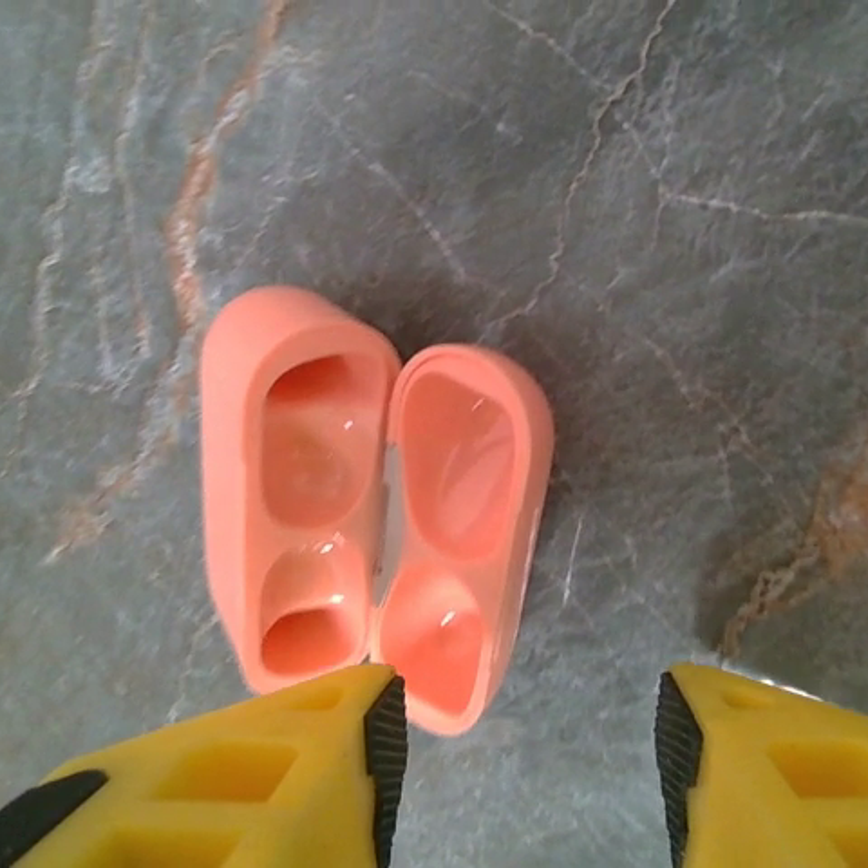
> Gripper pointing at the salmon-pink charging case seen at <306, 389> with under 20 millimeters of offset from its axis?
A) No B) Yes
A
> How much further along its pointing direction must the tool tip go to reach the level of the salmon-pink charging case seen at <306, 389>?
A) 19 millimeters B) 30 millimeters
A
